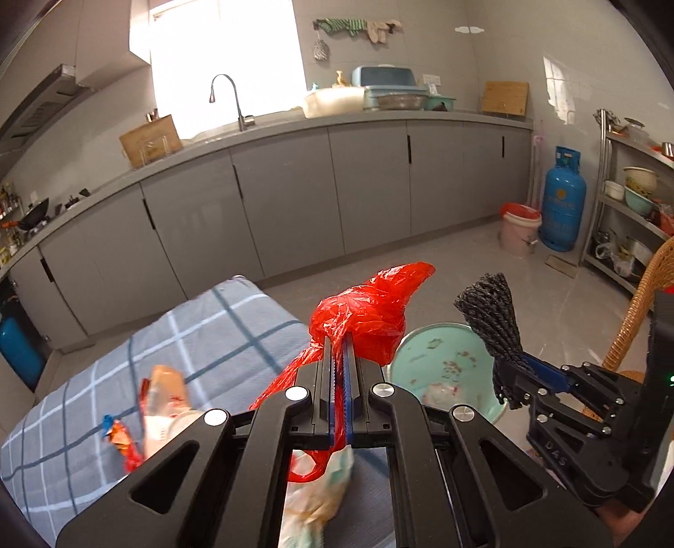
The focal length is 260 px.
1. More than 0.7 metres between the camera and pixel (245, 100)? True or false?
true
